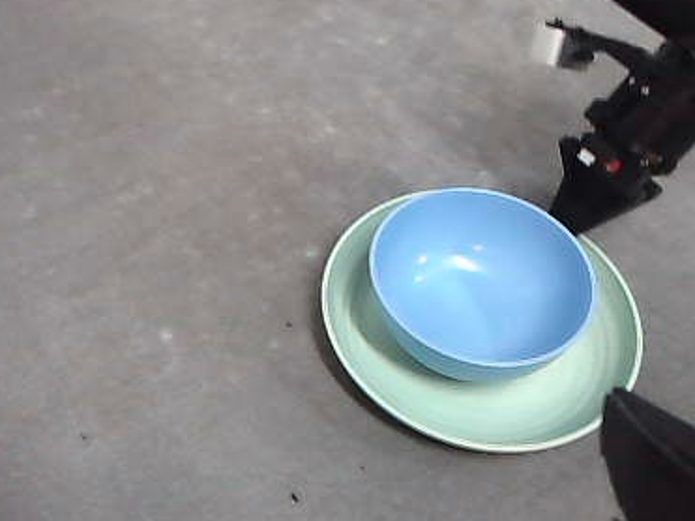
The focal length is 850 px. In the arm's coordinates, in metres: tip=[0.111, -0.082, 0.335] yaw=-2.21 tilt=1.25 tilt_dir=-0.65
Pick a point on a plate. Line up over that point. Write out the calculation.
Plate: at (502, 409)
Where the gripper would land: below the picture
Gap right in the picture ≈ 0.136 m
Gap up in the picture ≈ 0.244 m
Picture right, in the arm's axes = (cos(yaw), sin(yaw)) = (cos(-2.21), sin(-2.21)) = (-0.597, -0.803)
Picture up, in the arm's axes = (-sin(yaw), cos(yaw)) = (0.803, -0.597)
Move = gap right · picture right + gap up · picture up = 0.136 · (-0.597, -0.803) + 0.244 · (0.803, -0.597) = (0.115, -0.255) m
Target = tip + move = (0.111, -0.082) + (0.115, -0.255) = (0.226, -0.337) m
Distance to move = √(0.115² + (-0.255)²) = 0.280 m
Already lined up (within 0.02 m)? 0.280 ≥ 0.02, so no
